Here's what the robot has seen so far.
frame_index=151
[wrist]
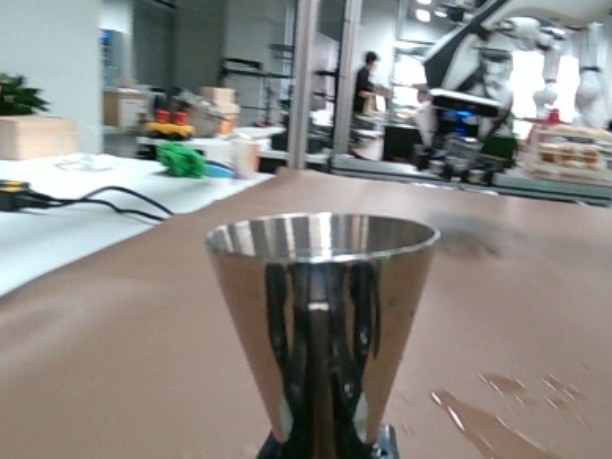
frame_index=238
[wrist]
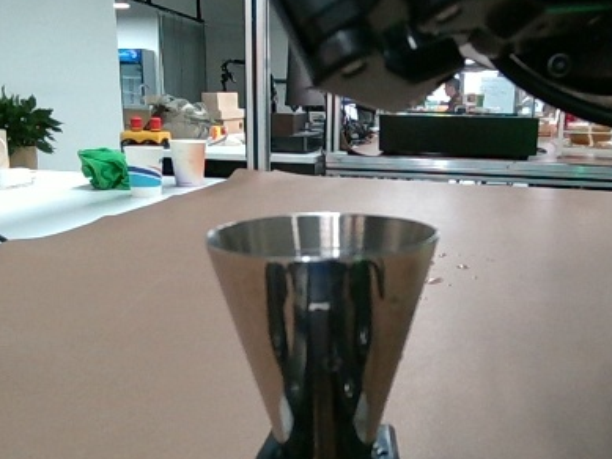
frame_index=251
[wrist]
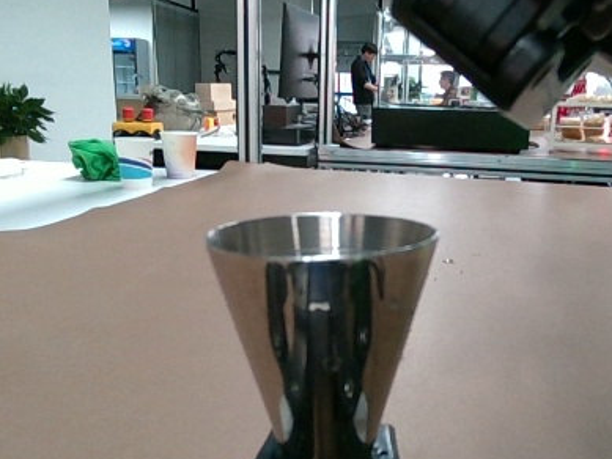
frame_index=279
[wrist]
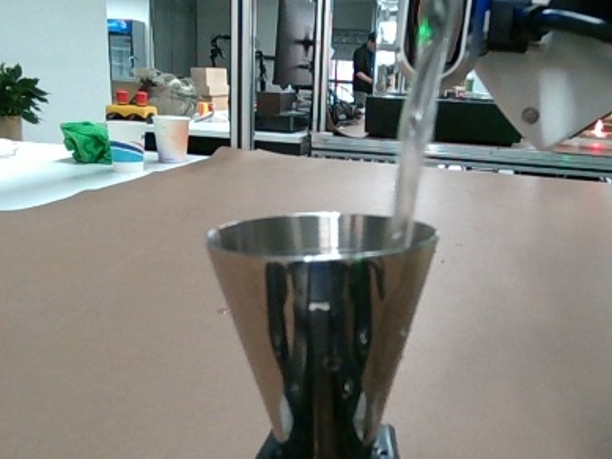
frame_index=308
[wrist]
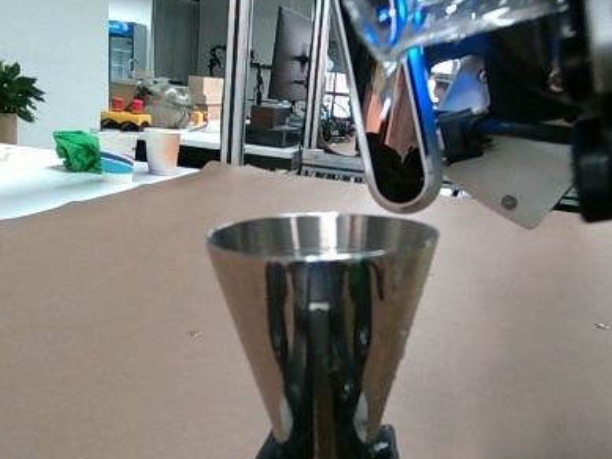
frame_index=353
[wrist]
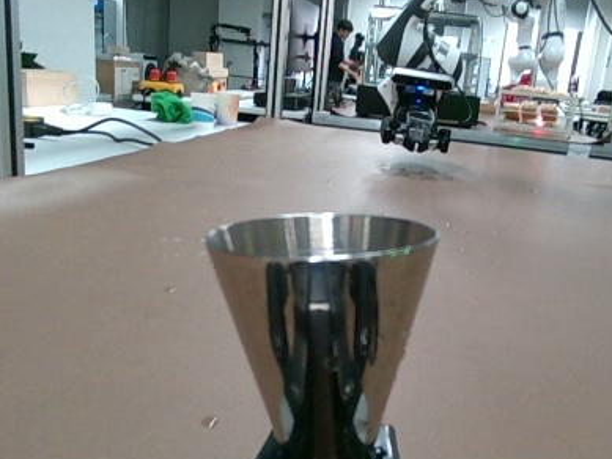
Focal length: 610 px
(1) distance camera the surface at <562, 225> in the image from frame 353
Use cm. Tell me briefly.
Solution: The surface at <562, 225> in the image from frame 353 sits about 77.4 centimeters away.
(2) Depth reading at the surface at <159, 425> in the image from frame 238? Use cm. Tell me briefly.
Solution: Roughly 31.3 centimeters.
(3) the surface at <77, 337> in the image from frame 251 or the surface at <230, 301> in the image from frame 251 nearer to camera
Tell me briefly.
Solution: The surface at <230, 301> in the image from frame 251 is nearer the lens.
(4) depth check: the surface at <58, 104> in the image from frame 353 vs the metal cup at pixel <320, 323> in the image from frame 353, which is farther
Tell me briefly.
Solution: Probably the surface at <58, 104> in the image from frame 353.
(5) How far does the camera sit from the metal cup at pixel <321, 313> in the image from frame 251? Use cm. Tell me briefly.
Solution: Estimated at 10.5 centimeters.
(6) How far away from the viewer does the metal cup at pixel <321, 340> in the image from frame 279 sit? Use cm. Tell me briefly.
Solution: 10.8 centimeters or so.
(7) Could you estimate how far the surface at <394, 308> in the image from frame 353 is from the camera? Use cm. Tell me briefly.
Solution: Somewhere near 11.0 centimeters.
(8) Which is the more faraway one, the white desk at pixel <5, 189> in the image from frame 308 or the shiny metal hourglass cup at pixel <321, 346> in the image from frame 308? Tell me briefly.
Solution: My answer is the white desk.
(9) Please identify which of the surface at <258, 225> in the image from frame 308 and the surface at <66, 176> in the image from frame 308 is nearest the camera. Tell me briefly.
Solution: The surface at <258, 225> in the image from frame 308, by the look of it.
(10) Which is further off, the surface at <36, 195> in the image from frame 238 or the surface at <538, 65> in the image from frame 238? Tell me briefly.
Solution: The surface at <36, 195> in the image from frame 238, it's more distant.
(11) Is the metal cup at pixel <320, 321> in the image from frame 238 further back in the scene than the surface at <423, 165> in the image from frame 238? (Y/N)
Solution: N
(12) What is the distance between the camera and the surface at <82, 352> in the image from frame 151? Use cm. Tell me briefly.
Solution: It's about 46.1 centimeters away.
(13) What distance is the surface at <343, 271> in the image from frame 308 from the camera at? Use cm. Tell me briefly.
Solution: The camera is 10.3 centimeters from the surface at <343, 271> in the image from frame 308.
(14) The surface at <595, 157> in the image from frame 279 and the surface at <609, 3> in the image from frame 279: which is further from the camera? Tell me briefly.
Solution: Probably the surface at <595, 157> in the image from frame 279.
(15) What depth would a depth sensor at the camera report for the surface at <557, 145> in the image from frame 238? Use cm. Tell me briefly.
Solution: 203.4 centimeters.
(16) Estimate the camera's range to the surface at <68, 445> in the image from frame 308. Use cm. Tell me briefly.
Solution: Around 32.2 centimeters.
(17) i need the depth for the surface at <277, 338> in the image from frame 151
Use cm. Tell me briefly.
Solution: 10.8 centimeters or so.
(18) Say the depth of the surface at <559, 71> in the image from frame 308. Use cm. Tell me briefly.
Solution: Around 15.6 centimeters.
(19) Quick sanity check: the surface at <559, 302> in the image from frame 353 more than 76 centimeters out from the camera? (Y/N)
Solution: N
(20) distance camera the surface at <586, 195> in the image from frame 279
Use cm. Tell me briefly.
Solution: The surface at <586, 195> in the image from frame 279 sits about 100.9 centimeters away.
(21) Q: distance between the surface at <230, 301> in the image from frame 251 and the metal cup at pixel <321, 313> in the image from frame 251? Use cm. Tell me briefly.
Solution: Roughly 2.0 centimeters in a straight line.
